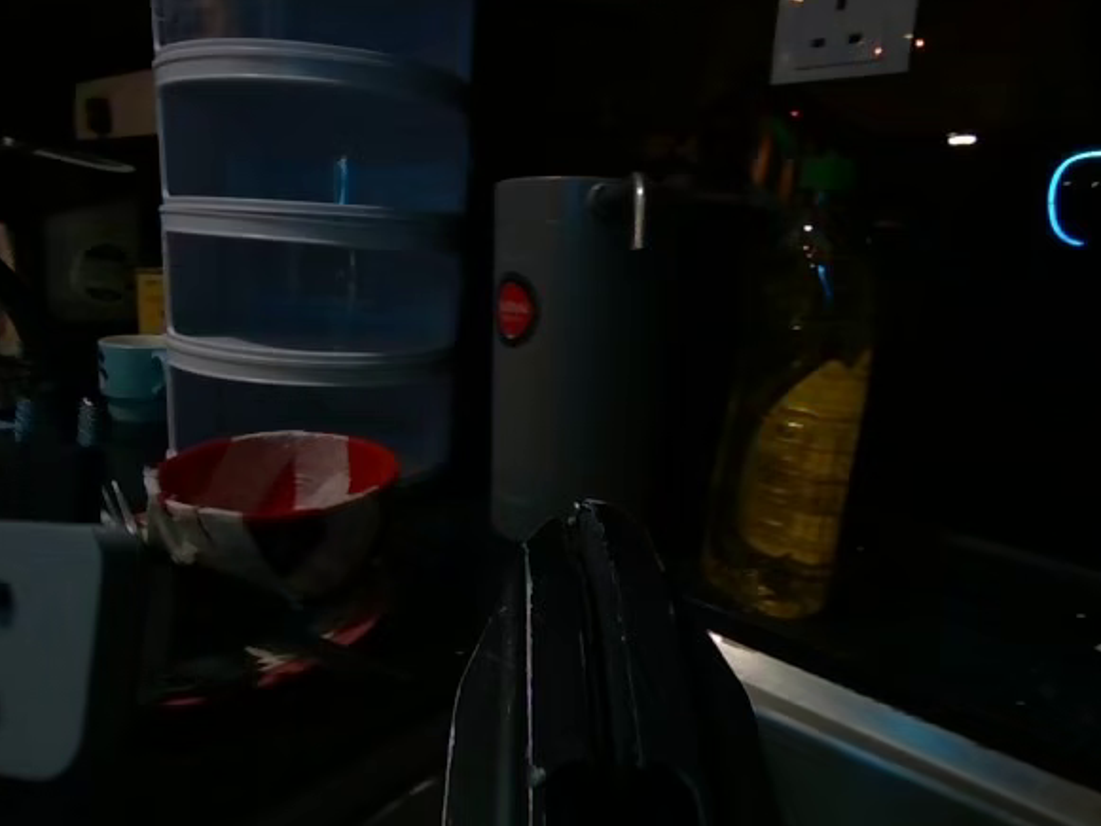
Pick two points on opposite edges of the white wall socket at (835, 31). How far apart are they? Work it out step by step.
Actual span: about 7.7 cm
Edge pixels: (777, 31), (912, 31)
Span in the image = 912 - 777 = 135 px
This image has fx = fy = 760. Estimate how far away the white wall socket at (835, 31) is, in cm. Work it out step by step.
Distance = focal length * actual span / span in the image = 760 * 7.7 / 135 = 43.3 cm
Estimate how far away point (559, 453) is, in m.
0.485
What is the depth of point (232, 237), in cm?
53.7
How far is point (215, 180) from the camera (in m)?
0.552
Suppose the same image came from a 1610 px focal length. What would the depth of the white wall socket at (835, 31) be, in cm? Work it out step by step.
Distance = focal length * actual span / span in the image = 1610 * 7.7 / 135 = 91.8 cm
